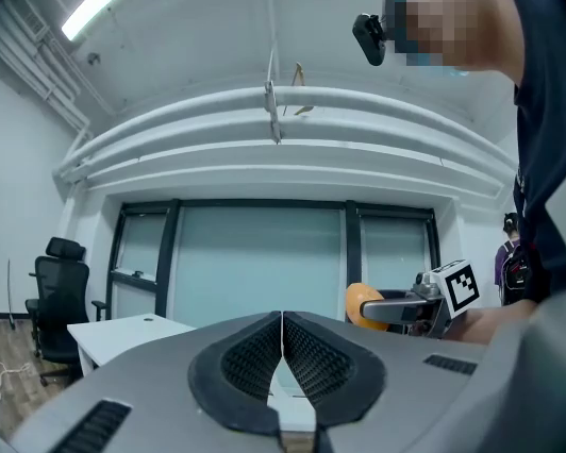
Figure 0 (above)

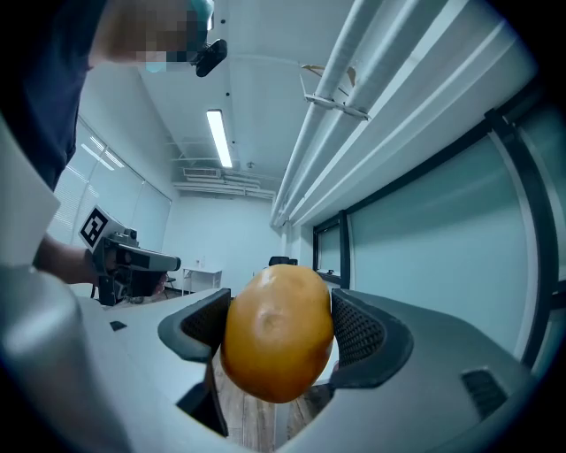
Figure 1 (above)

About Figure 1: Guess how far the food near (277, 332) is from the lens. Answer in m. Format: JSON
{"answer_m": 0.06}

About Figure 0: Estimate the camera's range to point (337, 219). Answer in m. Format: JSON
{"answer_m": 1.42}

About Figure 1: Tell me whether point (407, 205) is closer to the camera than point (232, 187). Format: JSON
{"answer": true}

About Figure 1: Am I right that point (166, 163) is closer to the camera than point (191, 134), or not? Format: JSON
{"answer": false}

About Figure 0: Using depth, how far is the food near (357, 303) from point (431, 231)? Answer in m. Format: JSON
{"answer_m": 1.75}

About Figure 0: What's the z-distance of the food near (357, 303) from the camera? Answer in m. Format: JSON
{"answer_m": 0.21}

